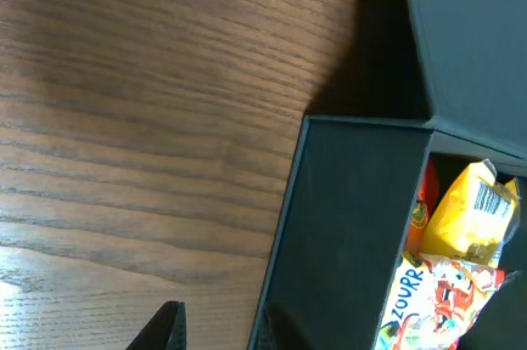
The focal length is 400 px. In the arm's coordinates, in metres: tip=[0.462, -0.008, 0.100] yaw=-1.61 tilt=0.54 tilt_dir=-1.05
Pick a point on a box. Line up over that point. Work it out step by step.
Box: pixel (513, 113)
Spot straight below the gripper: (114, 213)
Gap right in the image ~ 0.182 m
Gap up in the image ~ 0.051 m
Image right, in the arm's axes = (cos(yaw), sin(yaw)) = (cos(-1.61), sin(-1.61)) = (-0.039, -0.999)
Image up, in the arm's axes = (-sin(yaw), cos(yaw)) = (0.999, -0.039)
Move = gap right * image right + gap up * image up = 0.182 * (-0.039, -0.999) + 0.051 * (0.999, -0.039) = (0.044, -0.184) m
Target = tip + move = (0.462, -0.008) + (0.044, -0.184) = (0.506, -0.192) m
Length of the move = sqrt(0.044**2 + (-0.184)**2) = 0.189 m
Lined up already (within 0.02 m)? 0.189 >= 0.02, so no
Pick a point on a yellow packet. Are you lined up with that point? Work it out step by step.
Yellow packet: pixel (464, 235)
Spot straight below the gripper: (114, 213)
Gap right in the image ~ 0.201 m
Gap up in the image ~ -0.023 m
Image right, in the arm's axes = (cos(yaw), sin(yaw)) = (cos(-1.61), sin(-1.61)) = (-0.039, -0.999)
Image up, in the arm's axes = (-sin(yaw), cos(yaw)) = (0.999, -0.039)
Move = gap right * image right + gap up * image up = 0.201 * (-0.039, -0.999) + (-0.023) * (0.999, -0.039) = (-0.031, -0.200) m
Target = tip + move = (0.462, -0.008) + (-0.031, -0.200) = (0.431, -0.208) m
Length of the move = sqrt((-0.031)**2 + (-0.200)**2) = 0.202 m
Lined up (within 0.02 m)? 0.202 >= 0.02, so no
